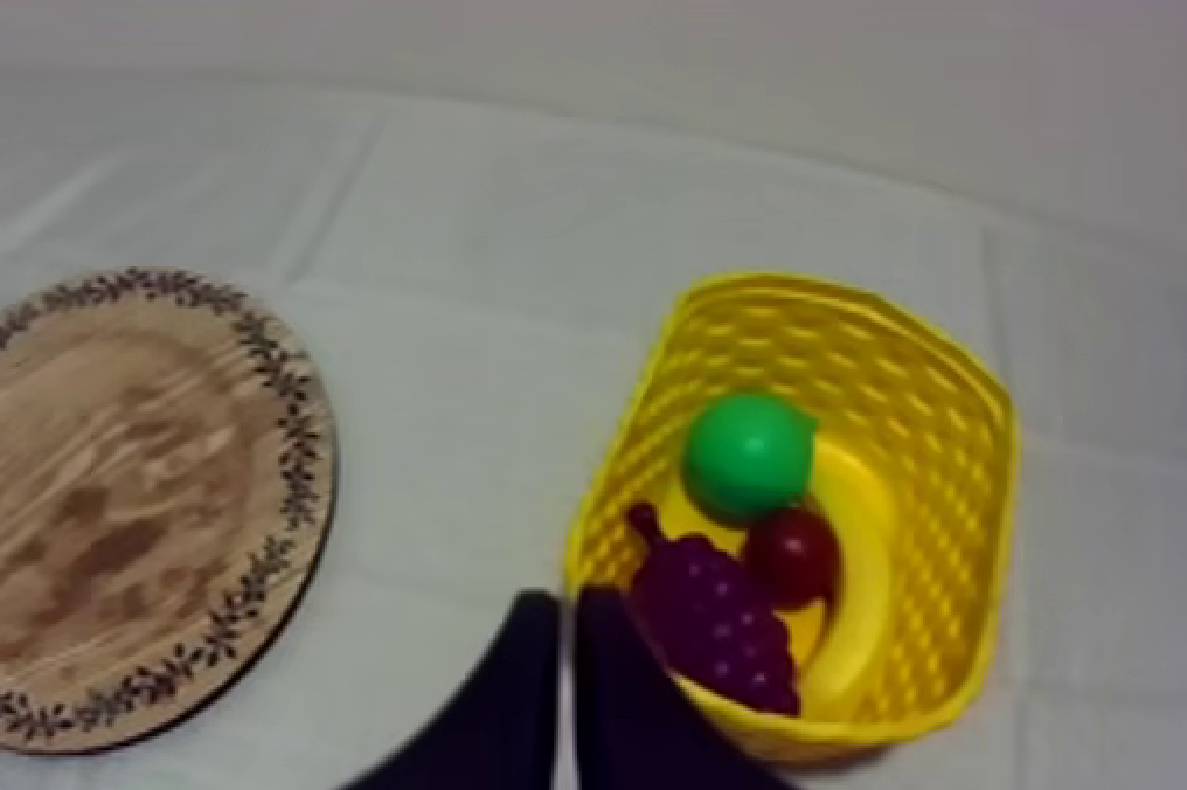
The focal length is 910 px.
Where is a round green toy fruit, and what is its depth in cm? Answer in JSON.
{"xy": [748, 454], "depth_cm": 42.5}
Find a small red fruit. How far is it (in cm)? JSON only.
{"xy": [795, 552], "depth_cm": 41.7}
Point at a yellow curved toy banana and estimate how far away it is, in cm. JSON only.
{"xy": [872, 562], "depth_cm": 45.0}
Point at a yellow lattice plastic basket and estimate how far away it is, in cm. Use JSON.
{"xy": [952, 470], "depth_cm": 43.8}
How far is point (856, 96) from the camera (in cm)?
59.7
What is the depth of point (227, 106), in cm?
61.6
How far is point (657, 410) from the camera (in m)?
0.42
